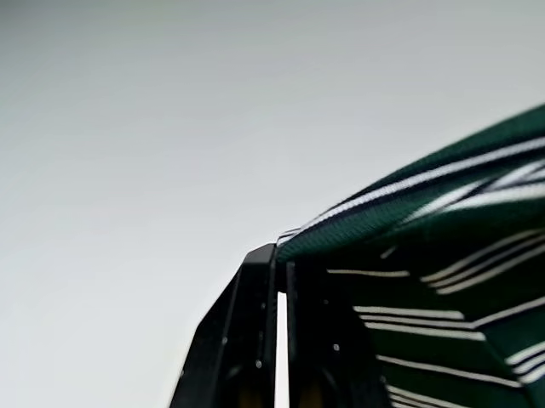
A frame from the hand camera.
Question: Distance of point (x=479, y=346) from the lens?
Options: 12.1 inches | 25.2 inches | 5.8 inches | 52.4 inches
Answer: 5.8 inches

Question: Which has the larger distance to the camera, point (x=481, y=367) or point (x=313, y=241)?
Options: point (x=481, y=367) | point (x=313, y=241)
Answer: point (x=481, y=367)

Question: Can you tell how far point (x=345, y=245) is from the camera?
Options: 1.7 inches | 3.0 inches
Answer: 3.0 inches

Question: Estimate the distance from the camera to point (x=495, y=376).
Options: 2.2 inches | 5.8 inches | 3.5 inches | 9.6 inches
Answer: 5.8 inches

Question: Depth of point (x=507, y=339) from the viewer?
Options: 5.8 inches | 11.5 inches
Answer: 5.8 inches

Question: Find the distance between point (x=517, y=340) and the camera.
Options: 40.1 inches | 5.8 inches | 21.0 inches | 11.0 inches
Answer: 5.8 inches

Question: Estimate, in the real 3D scene, the distance from point (x=313, y=241) to point (x=517, y=340).
Options: 6.2 inches | 9.1 inches
Answer: 6.2 inches

